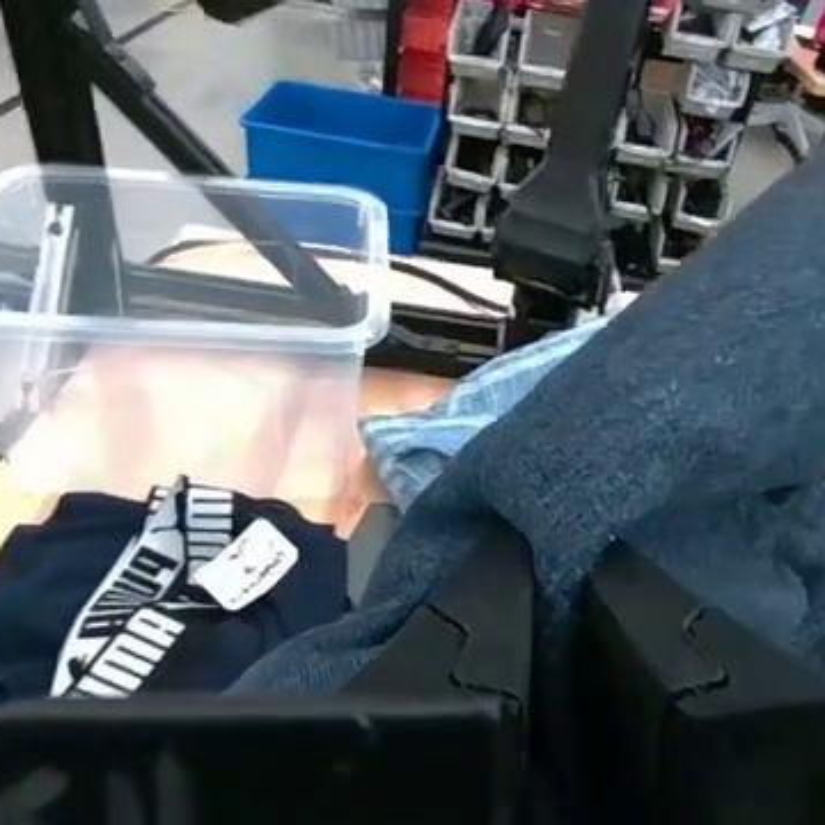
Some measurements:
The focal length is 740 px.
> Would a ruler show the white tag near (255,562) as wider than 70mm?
nope
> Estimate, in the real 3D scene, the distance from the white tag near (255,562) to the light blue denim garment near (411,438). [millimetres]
125
